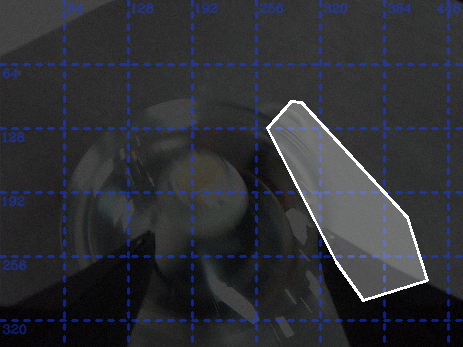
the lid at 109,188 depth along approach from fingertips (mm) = 181
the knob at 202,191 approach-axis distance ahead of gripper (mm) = 110
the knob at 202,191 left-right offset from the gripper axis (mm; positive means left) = 25
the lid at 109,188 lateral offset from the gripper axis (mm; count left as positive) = 124
